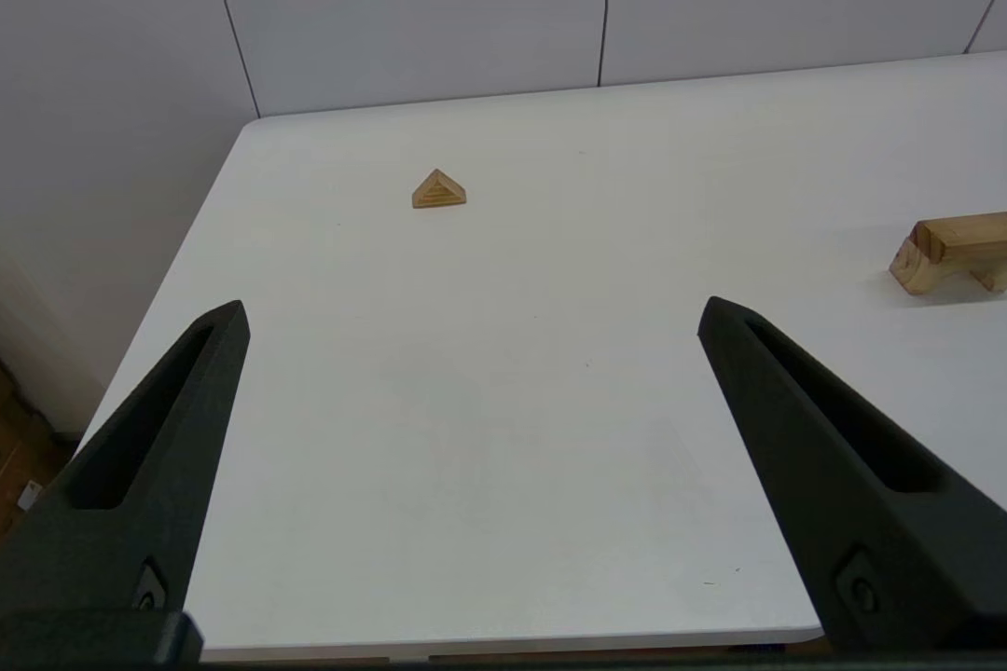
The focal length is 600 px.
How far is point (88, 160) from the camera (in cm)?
74.8
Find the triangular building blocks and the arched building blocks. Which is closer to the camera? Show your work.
Triangular building blocks: pixel (438, 191), depth ≈ 52.8 cm
Arched building blocks: pixel (924, 270), depth ≈ 38.7 cm
Comparison: 38.7 < 52.8
Closer to the camera: arched building blocks
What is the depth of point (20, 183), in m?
0.769
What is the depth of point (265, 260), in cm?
50.0
